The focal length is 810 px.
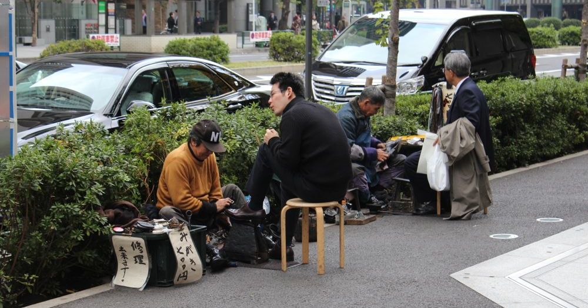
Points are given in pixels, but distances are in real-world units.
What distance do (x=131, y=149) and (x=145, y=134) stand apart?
37 centimetres

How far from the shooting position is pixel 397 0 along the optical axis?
10.4 m

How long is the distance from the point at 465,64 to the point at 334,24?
5134 cm

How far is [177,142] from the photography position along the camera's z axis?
7398 mm

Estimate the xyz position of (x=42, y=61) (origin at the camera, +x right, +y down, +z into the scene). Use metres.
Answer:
(-3.03, -1.11, 9.70)

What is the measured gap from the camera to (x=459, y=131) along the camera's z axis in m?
7.98

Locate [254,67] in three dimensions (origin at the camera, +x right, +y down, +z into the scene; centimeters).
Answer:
(-135, -298, 2788)

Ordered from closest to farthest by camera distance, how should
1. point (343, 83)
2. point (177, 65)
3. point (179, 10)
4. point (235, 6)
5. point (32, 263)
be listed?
point (32, 263) → point (177, 65) → point (343, 83) → point (179, 10) → point (235, 6)

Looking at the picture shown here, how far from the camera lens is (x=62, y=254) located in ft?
19.3

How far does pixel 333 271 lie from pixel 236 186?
4.69 feet

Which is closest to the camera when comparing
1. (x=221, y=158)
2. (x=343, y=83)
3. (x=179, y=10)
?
(x=221, y=158)

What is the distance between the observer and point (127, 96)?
29.0 feet

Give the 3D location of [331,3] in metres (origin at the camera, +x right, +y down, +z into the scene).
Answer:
(2.46, -9.88, 53.22)

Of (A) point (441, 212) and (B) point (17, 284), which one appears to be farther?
(A) point (441, 212)

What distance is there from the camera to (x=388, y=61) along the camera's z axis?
1070cm

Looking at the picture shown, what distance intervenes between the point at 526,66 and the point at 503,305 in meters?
10.9

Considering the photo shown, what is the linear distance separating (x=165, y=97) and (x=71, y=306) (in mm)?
4173

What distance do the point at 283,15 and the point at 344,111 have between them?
40.6 m

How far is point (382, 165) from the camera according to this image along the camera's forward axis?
8859 mm

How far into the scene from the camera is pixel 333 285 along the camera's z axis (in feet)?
19.5

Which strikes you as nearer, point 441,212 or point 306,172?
point 306,172

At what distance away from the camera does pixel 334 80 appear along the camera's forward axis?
529 inches

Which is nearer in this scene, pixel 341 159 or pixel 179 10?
pixel 341 159
